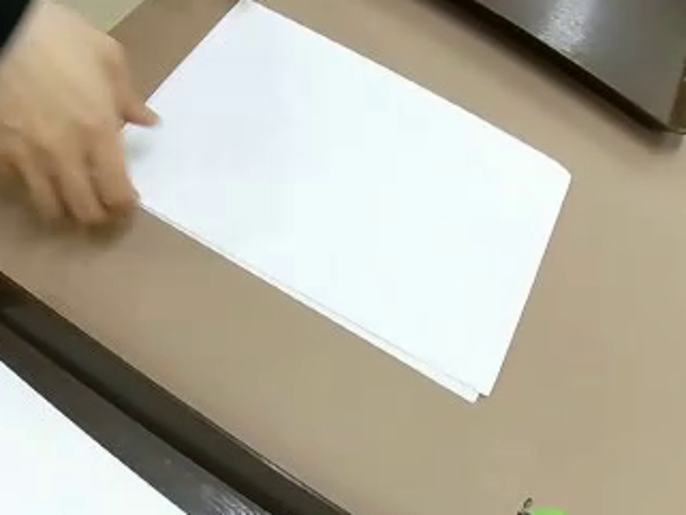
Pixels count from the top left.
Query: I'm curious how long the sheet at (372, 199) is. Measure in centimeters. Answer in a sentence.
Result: The length of the sheet at (372, 199) is about 29.9 centimeters.
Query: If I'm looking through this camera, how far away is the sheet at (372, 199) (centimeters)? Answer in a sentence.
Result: The distance from the camera to the sheet at (372, 199) is 52.7 centimeters.
